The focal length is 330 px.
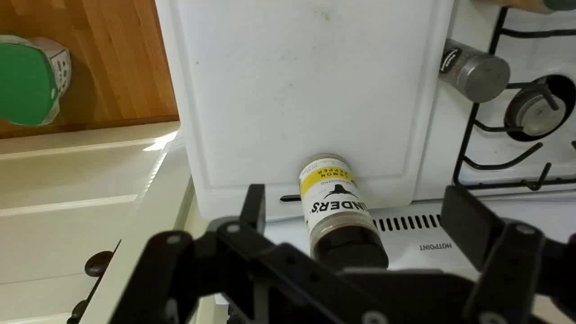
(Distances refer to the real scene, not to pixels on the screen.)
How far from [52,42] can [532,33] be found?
1.753 meters

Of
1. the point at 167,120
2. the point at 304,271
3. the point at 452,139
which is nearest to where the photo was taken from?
the point at 304,271

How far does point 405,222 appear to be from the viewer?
18.80 inches

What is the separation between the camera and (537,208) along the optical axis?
49.7cm

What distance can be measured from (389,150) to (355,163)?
0.047 meters

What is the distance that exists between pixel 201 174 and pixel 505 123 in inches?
16.20

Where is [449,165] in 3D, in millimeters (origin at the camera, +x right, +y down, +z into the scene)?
(225, 3, 466)

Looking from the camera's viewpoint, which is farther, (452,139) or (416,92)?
(452,139)

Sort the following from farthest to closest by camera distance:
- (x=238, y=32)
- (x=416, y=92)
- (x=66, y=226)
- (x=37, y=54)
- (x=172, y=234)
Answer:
(x=37, y=54), (x=66, y=226), (x=416, y=92), (x=238, y=32), (x=172, y=234)

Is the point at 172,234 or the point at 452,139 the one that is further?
the point at 452,139

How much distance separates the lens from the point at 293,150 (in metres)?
0.399

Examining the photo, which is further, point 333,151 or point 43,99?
point 43,99

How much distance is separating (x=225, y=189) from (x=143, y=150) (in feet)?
3.894

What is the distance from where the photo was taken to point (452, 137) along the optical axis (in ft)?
1.450

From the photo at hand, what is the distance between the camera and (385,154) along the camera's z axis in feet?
1.398

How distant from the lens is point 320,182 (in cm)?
36.3

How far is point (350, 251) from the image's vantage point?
28.3cm

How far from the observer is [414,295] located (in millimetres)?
87

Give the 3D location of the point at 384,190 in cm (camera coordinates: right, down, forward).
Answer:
(13.0, 3.7, 44.9)

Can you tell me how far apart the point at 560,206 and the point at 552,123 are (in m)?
0.152

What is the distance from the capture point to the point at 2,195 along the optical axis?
1.155 meters

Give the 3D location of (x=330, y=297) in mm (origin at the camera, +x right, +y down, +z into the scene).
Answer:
(9, 31, 76)

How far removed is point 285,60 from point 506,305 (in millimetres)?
318
